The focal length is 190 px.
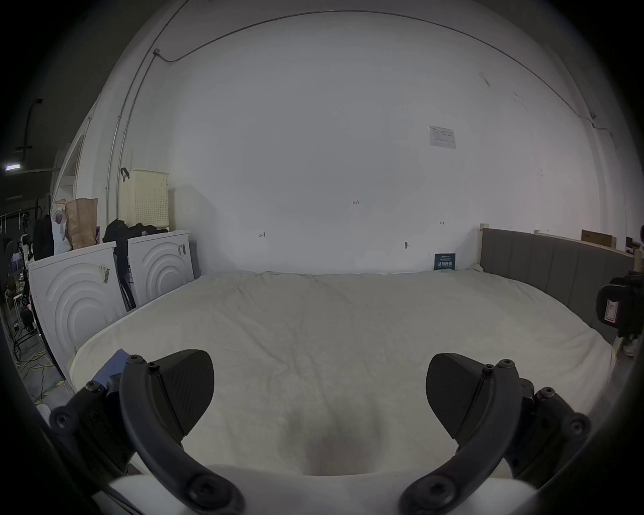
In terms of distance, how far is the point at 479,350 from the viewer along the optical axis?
1.202 feet

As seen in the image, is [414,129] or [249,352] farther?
[414,129]

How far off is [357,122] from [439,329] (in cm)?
128.9

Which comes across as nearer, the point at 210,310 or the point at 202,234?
the point at 210,310

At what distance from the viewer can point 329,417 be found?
0.874 feet

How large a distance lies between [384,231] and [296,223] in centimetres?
58.4

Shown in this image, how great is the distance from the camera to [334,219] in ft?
4.003

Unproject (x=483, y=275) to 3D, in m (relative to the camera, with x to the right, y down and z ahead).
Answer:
(1.014, 0.106, 0.915)

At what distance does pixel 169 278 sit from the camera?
3.343 ft

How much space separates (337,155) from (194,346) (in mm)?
1262

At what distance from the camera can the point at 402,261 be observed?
1222mm

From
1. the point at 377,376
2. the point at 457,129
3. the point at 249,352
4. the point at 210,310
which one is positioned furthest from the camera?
the point at 457,129

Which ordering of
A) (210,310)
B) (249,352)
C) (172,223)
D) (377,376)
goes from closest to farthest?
(377,376) → (249,352) → (210,310) → (172,223)

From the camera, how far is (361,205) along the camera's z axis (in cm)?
118.5

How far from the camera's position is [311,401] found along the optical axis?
1.004 feet

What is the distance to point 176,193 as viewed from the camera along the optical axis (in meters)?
1.312

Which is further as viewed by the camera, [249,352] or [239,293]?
[239,293]

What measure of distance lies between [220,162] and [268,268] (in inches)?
36.19

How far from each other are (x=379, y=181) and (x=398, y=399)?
1.176 metres

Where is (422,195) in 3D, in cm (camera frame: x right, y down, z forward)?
(67.6, -42.1, 112.6)

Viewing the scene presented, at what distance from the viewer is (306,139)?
113.4 cm

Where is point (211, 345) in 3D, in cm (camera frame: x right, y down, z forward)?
(-32.1, 25.5, 45.9)

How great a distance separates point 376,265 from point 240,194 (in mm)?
1085
